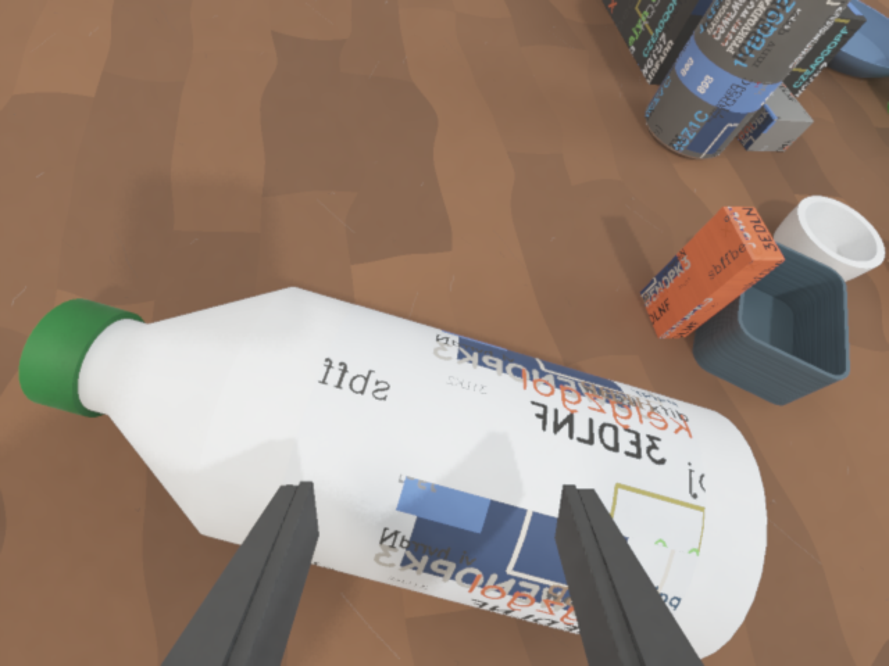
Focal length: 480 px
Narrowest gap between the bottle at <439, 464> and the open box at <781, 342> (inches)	2.4 in
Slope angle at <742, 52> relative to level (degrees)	90 degrees
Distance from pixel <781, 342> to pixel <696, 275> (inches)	2.9 in
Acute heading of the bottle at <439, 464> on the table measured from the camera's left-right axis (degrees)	13 degrees
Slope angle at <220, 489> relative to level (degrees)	52 degrees
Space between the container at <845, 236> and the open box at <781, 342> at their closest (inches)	0.9 in
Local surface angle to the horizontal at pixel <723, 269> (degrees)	90 degrees
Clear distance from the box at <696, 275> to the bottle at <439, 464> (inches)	2.3 in
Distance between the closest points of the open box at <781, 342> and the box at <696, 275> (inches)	0.2 in
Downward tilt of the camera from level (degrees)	59 degrees
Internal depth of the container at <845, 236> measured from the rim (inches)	0.6 in
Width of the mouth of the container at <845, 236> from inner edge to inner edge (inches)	1.6 in
